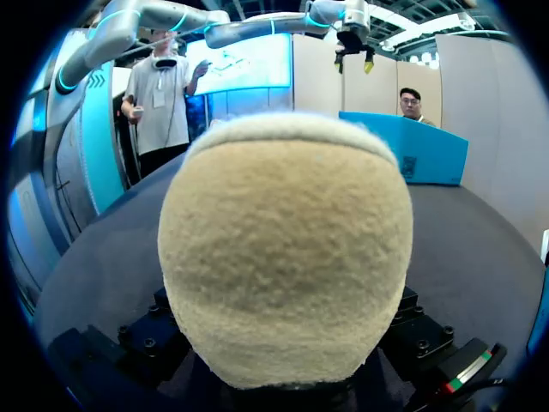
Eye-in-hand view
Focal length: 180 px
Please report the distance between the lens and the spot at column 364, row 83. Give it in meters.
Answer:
1.693 m
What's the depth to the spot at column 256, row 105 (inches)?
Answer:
65.0 in
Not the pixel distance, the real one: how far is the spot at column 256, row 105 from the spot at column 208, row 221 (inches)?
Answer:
78.2 in
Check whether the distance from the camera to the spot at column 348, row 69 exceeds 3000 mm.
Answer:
no
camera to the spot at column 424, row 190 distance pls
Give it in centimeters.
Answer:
30.5 cm
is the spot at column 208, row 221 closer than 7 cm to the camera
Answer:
yes
